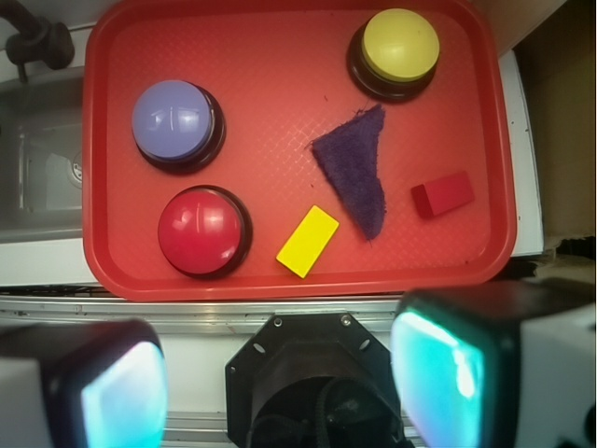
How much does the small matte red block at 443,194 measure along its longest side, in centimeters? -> close to 5.7 centimeters
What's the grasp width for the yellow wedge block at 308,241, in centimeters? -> roughly 3.1 centimeters
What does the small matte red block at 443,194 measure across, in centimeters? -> 3.1 centimeters wide.
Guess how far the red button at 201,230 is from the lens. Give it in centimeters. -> Close to 25.7 centimeters.
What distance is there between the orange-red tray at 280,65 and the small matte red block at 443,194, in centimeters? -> Around 20.3 centimeters, point to point.
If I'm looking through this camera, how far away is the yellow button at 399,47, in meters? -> Looks like 0.273 meters.
